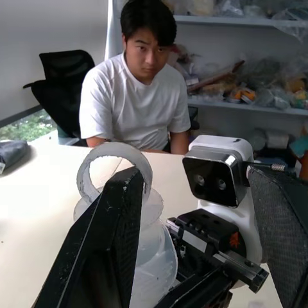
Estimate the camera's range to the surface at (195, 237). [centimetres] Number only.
16.7

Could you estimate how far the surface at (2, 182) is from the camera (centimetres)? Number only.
58.9

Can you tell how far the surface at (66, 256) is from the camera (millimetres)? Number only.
62

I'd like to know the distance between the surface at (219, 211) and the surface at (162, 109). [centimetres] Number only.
91.4

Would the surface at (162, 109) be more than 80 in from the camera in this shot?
nope

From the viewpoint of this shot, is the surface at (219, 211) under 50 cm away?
yep

